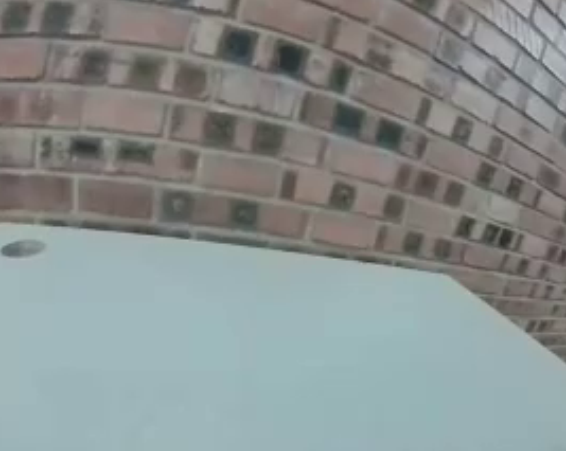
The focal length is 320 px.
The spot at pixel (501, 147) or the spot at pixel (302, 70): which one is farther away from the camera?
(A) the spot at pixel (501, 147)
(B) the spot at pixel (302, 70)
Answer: (A) the spot at pixel (501, 147)
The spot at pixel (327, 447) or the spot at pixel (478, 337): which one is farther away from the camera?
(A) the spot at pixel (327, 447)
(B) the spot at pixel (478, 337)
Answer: (B) the spot at pixel (478, 337)
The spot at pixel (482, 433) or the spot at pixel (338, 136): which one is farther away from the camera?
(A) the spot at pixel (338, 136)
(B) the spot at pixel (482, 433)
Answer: (A) the spot at pixel (338, 136)
